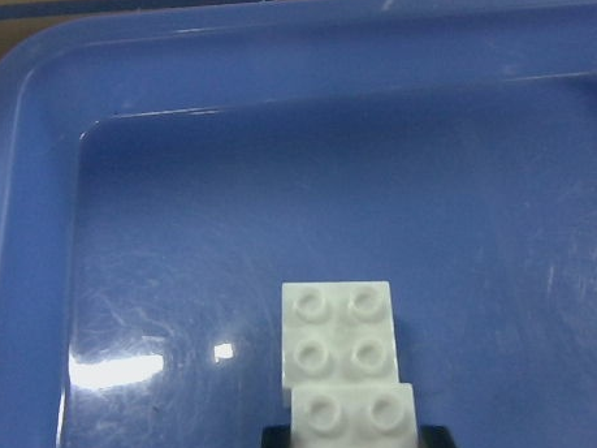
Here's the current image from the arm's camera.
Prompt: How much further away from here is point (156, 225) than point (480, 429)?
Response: 3.9 centimetres

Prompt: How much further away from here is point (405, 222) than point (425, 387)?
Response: 3.2 centimetres

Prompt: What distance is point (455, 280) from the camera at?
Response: 20.1 centimetres

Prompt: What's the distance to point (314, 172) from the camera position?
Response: 22.6 centimetres

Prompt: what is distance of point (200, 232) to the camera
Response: 21.3 centimetres

